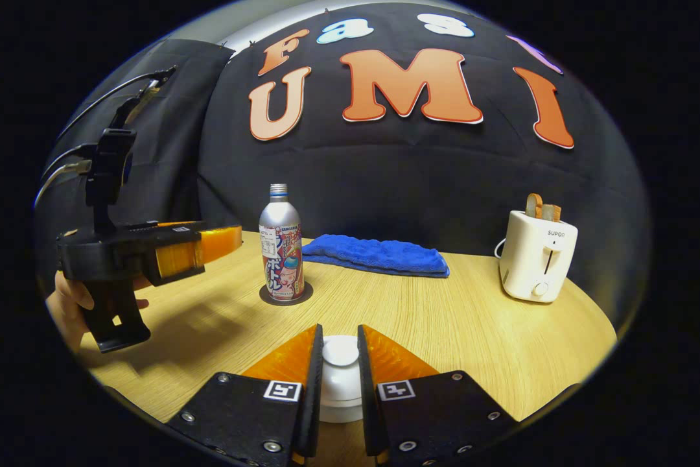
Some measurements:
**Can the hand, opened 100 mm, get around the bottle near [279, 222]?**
Yes.

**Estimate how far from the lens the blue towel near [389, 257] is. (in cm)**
~45.3 cm.

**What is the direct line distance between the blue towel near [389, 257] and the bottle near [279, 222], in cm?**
~27.3 cm.

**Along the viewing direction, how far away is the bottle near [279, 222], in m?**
~0.275 m.

